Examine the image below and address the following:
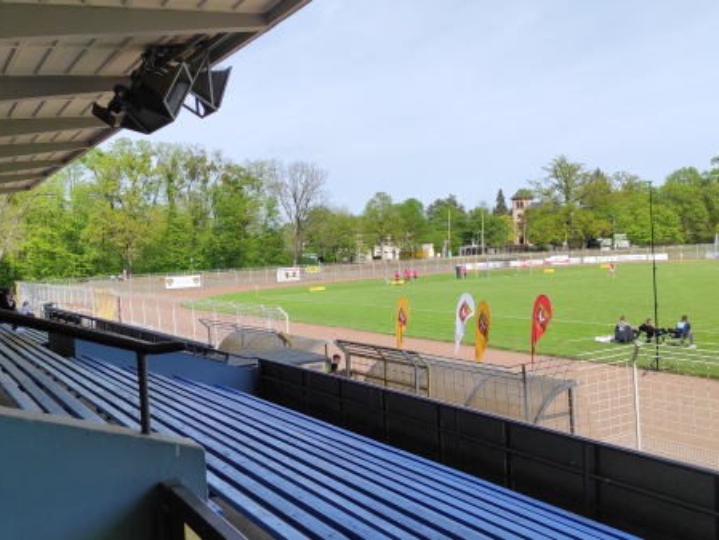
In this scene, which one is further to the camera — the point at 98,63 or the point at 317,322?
the point at 317,322

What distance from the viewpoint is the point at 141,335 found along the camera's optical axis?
14.9 m

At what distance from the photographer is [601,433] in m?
12.0

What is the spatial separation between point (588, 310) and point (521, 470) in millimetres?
28947

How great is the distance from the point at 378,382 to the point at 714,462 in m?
5.89

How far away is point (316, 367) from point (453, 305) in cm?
2747

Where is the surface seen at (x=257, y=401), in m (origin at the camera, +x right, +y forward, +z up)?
(-1.64, 10.27, -2.10)

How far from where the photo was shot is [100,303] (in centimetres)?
2944

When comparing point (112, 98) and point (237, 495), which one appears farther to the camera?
point (112, 98)

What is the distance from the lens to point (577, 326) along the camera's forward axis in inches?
1142

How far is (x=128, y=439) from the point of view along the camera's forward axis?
3031 millimetres

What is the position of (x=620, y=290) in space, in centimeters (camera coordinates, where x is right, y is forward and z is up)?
(1795, 4536, -144)

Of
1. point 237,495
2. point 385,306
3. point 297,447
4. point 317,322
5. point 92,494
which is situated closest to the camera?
point 92,494

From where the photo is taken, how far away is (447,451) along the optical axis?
8550 millimetres

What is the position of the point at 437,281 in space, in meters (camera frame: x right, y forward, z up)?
(7.90, 65.72, -1.14)

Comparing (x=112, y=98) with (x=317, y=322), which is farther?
(x=317, y=322)

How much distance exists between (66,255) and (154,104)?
195 feet

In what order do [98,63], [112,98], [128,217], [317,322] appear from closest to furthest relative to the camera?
1. [98,63]
2. [112,98]
3. [317,322]
4. [128,217]

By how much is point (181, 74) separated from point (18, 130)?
18.6ft

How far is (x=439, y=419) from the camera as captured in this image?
861 cm

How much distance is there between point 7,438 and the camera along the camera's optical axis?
9.05 ft

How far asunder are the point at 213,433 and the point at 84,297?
2520cm

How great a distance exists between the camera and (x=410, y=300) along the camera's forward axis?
4470cm
